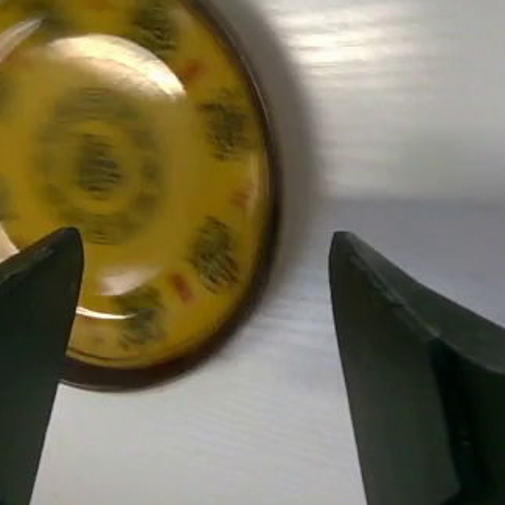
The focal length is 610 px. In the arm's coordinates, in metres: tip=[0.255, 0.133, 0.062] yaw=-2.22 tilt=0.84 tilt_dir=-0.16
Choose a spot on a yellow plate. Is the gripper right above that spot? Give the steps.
Yellow plate: pixel (94, 101)
Going straight down, the gripper lands at: (266, 213)
Offset right in the image ≈ -0.064 m
Offset up in the image ≈ 0.032 m
Image right, in the arm's axes = (cos(yaw), sin(yaw)) = (cos(-2.22), sin(-2.22)) = (-0.605, -0.797)
Image up, in the arm's axes = (-sin(yaw), cos(yaw)) = (0.797, -0.605)
Move = offset right × image right + offset up × image up = -0.064 × (-0.605, -0.797) + 0.032 × (0.797, -0.605) = (0.064, 0.032) m
Goal = tip + move = (0.255, 0.133) + (0.064, 0.032) = (0.319, 0.165) m
Length of the move = √(0.064² + 0.032²) = 0.072 m
Lined up (within 0.02 m)? 0.072 ≥ 0.02, so no
